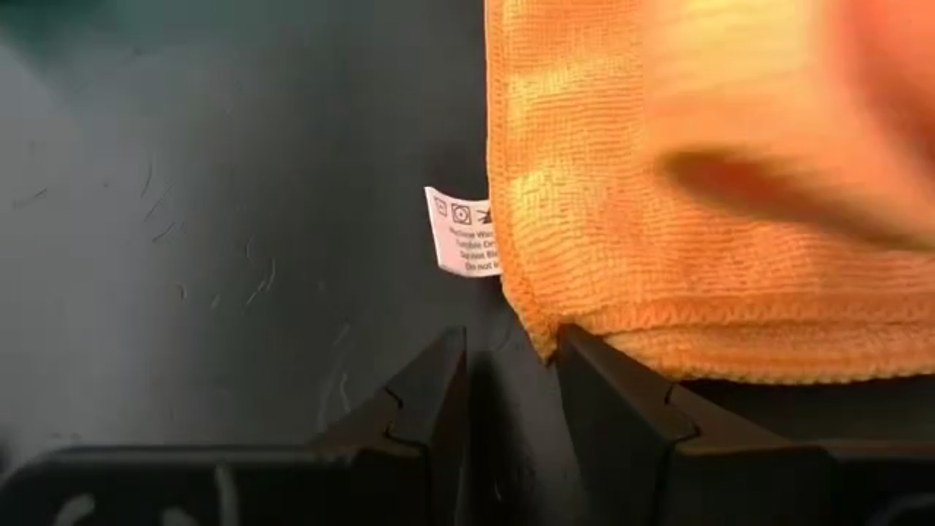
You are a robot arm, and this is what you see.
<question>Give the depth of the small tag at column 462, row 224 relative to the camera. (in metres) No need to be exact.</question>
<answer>0.12 m, roughly.</answer>
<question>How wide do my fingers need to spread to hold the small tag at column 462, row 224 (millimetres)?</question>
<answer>Roughly 16 mm.</answer>
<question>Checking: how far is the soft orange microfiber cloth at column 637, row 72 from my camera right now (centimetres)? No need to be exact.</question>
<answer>Around 13 cm.</answer>
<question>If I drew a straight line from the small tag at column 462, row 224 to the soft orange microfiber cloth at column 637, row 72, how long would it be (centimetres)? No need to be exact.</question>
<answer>It comes to 7 cm.</answer>
